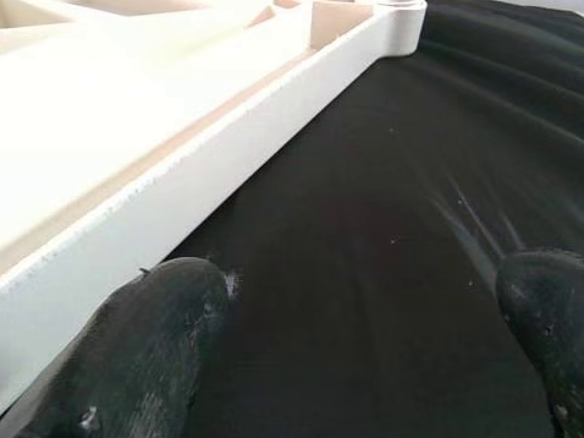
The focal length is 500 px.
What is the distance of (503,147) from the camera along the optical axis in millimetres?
255

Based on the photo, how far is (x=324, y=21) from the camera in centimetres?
30.3

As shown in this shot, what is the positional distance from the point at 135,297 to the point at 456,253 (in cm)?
14.0

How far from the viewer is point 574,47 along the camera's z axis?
381mm

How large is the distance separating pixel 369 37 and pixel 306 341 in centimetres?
21.0

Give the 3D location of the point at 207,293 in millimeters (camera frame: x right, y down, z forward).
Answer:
(-15, 13, 88)

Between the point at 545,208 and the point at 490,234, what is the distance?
1.53 inches

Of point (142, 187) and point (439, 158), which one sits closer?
point (142, 187)

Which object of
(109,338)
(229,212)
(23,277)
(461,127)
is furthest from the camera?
(461,127)

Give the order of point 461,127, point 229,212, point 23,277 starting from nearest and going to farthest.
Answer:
point 23,277 → point 229,212 → point 461,127

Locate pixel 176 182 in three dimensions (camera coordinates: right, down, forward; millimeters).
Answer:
(-37, -12, 161)

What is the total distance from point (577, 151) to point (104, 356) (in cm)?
25.3

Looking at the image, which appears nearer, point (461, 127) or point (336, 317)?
point (336, 317)

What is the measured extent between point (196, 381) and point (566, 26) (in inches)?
18.97

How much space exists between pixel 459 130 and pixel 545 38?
188 mm

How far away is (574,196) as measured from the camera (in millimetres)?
221

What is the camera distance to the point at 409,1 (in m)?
0.327

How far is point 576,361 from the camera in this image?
0.069 metres

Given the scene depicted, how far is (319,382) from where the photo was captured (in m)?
0.138

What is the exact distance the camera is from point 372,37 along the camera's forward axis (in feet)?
0.981

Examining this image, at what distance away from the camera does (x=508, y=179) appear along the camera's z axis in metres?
0.231

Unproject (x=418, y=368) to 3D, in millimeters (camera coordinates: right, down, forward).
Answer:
(38, 45, 142)

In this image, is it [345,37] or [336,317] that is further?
[345,37]
